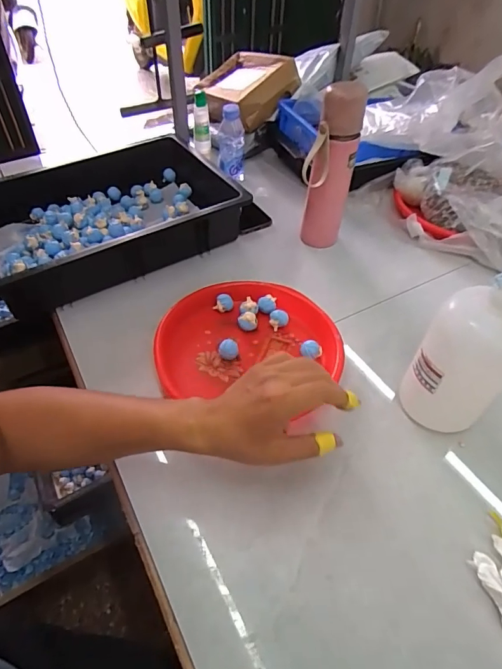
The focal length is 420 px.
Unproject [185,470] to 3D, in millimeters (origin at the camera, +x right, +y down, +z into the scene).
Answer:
(-75, 153, 470)

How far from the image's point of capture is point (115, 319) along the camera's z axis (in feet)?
2.113

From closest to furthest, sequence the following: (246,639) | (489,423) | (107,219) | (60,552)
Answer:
(246,639) < (489,423) < (107,219) < (60,552)

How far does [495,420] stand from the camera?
1.794 ft

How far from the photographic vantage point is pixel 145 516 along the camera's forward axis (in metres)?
0.442

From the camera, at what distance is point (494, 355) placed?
44.2cm

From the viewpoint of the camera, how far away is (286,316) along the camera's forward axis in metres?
0.631

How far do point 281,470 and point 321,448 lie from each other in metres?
0.093

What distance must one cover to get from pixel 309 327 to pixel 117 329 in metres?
0.289

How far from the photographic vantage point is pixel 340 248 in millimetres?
792

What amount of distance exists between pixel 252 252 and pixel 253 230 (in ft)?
0.180

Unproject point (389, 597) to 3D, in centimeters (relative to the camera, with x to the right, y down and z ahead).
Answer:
(12.9, 25.0, 41.7)

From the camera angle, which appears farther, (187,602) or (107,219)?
(107,219)

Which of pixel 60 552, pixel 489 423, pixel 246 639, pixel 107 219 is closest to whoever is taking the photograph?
pixel 246 639

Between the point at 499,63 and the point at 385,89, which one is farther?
the point at 385,89

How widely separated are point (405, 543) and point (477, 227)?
534 millimetres

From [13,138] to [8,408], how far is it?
1855 millimetres

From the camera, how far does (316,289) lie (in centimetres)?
71.2

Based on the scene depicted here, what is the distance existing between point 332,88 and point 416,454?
510 mm

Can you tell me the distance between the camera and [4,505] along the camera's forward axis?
107.5cm

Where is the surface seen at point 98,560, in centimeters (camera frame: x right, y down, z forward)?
(-36.9, 54.0, 97.9)

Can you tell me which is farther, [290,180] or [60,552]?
[60,552]

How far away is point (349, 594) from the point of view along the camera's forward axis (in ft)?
1.366
